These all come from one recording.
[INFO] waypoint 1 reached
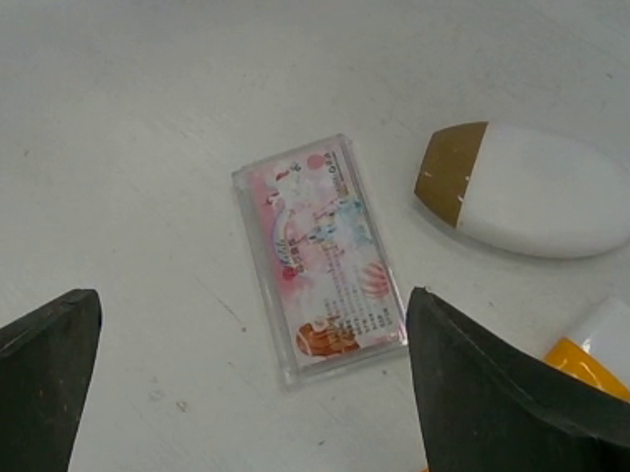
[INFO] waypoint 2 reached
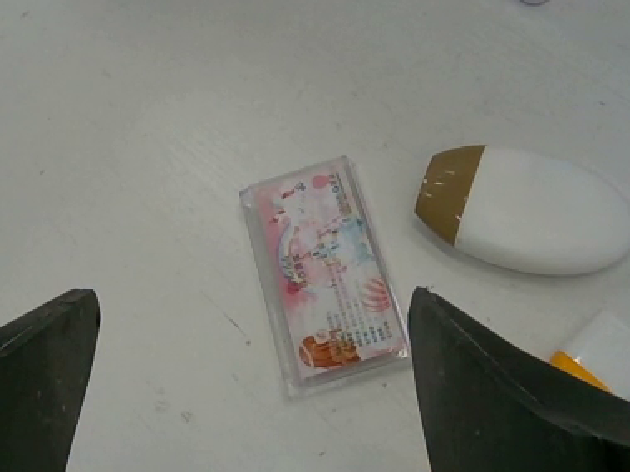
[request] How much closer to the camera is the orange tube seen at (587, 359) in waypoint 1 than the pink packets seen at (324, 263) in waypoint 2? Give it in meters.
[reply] 0.064 m.
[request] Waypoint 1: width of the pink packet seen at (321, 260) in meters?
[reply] About 0.066 m.
